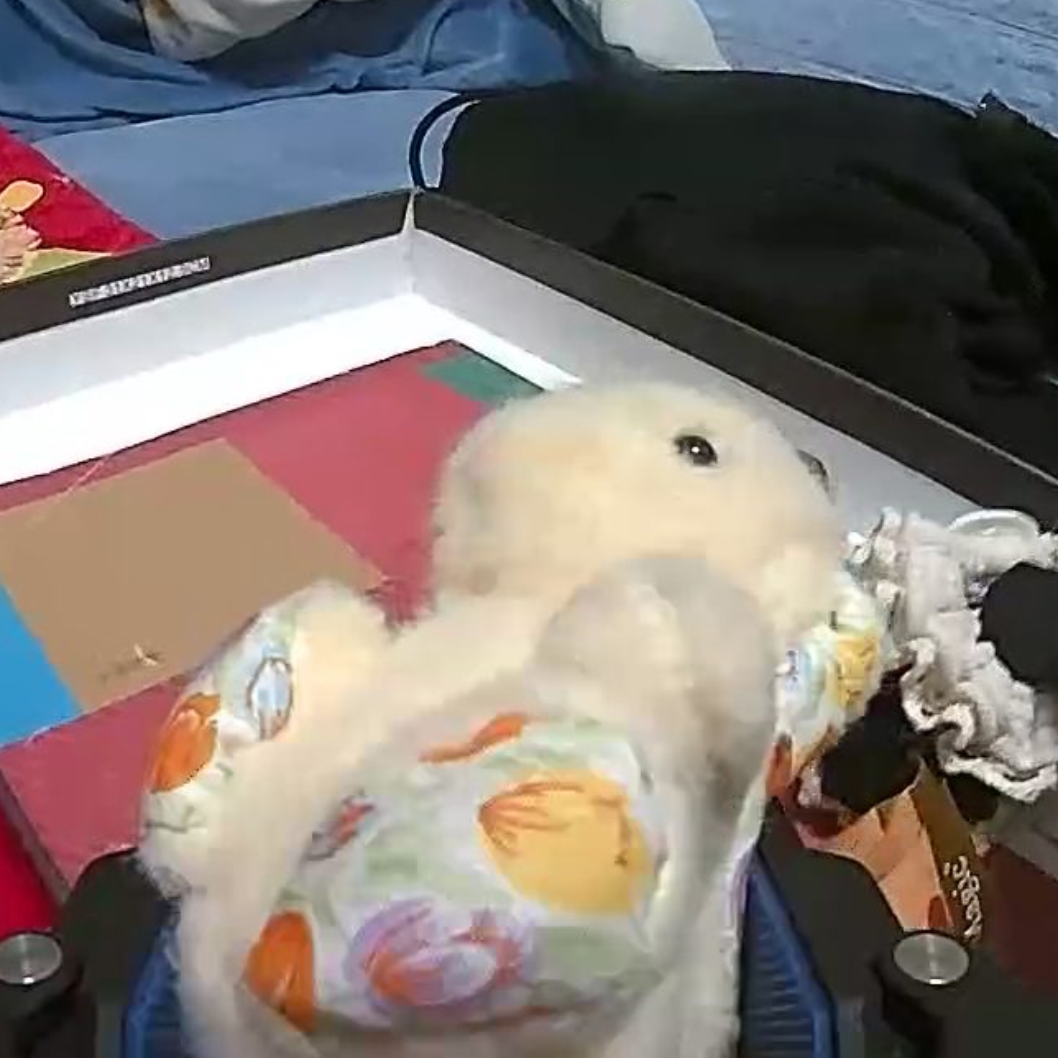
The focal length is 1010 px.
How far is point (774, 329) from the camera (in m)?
0.296
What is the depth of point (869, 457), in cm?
24.2
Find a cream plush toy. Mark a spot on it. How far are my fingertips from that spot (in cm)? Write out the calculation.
Where the fingertips would meet: at (471, 760), depth ≈ 13.1 cm
Cream plush toy: at (455, 848), depth ≈ 7.2 cm
Forward = object depth - fingertip depth = 7.2 - 13.1 = -5.9 cm
Right of the fingertips ≈ -0.1 cm
Down from the fingertips ≈ -0.9 cm
Distance = √(forward² + right² + down²) = √((-5.9)² + (-0.1)² + (-0.9)²) = 6.0 cm
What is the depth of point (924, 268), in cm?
29.0
